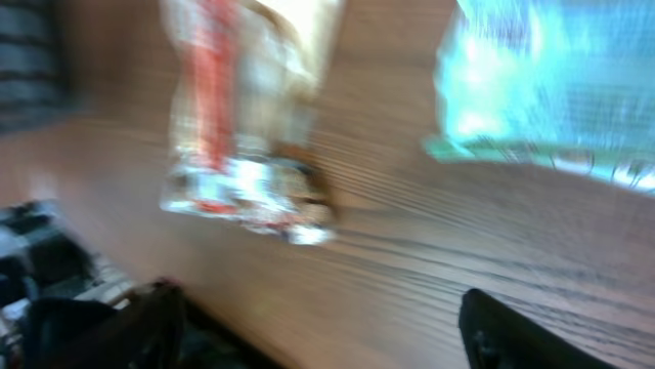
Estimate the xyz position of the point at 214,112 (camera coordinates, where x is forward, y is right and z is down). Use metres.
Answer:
(0.228, -0.076, -0.049)

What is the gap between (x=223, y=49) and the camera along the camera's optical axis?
212 mm

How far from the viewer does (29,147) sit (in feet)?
2.182

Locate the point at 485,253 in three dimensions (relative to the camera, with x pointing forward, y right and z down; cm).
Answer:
(18.4, 9.0, 3.9)

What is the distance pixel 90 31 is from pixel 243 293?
354mm

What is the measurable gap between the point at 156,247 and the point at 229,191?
0.856 feet

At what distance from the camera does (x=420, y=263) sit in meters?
0.211

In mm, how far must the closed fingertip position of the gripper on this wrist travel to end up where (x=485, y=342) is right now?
42

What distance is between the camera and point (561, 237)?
160 mm

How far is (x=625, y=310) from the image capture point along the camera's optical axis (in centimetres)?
15.3

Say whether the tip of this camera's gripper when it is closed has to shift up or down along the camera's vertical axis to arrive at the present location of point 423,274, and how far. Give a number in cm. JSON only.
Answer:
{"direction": "down", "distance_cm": 2.3}

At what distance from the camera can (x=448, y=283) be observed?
0.202 metres

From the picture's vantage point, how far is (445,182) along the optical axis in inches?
7.39

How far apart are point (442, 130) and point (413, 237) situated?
69 mm

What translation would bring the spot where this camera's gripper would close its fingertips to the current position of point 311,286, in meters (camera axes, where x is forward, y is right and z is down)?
(0.182, -0.011, 0.051)

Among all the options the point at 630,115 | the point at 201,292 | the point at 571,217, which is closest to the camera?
the point at 630,115

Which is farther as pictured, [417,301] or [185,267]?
[185,267]

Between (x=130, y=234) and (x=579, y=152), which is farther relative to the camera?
(x=130, y=234)

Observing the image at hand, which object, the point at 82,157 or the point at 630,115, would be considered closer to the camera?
the point at 630,115

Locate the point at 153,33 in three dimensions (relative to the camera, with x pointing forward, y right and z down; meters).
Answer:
(0.315, -0.164, -0.143)

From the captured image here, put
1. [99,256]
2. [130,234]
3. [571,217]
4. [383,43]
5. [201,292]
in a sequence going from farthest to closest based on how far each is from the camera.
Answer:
[99,256]
[130,234]
[201,292]
[383,43]
[571,217]

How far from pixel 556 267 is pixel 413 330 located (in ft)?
0.332

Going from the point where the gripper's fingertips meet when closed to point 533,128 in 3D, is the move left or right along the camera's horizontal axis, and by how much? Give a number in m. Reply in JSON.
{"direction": "right", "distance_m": 0.088}

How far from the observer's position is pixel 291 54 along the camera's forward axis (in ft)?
0.678

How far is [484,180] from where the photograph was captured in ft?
0.574

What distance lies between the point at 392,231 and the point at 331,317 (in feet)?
0.341

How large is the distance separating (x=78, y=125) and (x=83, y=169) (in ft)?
0.245
